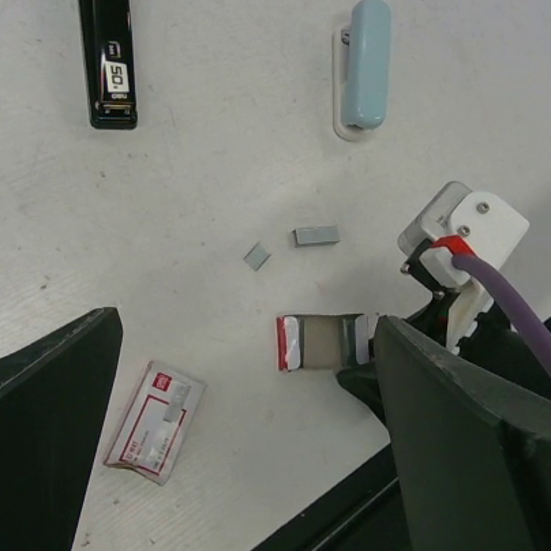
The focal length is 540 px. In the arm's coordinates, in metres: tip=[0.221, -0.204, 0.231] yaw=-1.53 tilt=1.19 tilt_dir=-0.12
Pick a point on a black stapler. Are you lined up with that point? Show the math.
Black stapler: pixel (107, 108)
Where the gripper would land, going straight down: (137, 374)
Error right in the image ≈ -0.036 m
Error up in the image ≈ 0.166 m
Image right, in the arm's axes = (cos(yaw), sin(yaw)) = (cos(-1.53), sin(-1.53)) = (0.041, -0.999)
Image up, in the arm's axes = (-sin(yaw), cos(yaw)) = (0.999, 0.041)
Move = error right × image right + error up × image up = -0.036 × (0.041, -0.999) + 0.166 × (0.999, 0.041) = (0.164, 0.043) m
Goal = tip + move = (0.221, -0.204) + (0.164, 0.043) = (0.385, -0.161) m
Length of the move = √(0.164² + 0.043²) = 0.170 m
Lined up (within 0.02 m)? 0.170 ≥ 0.02, so no
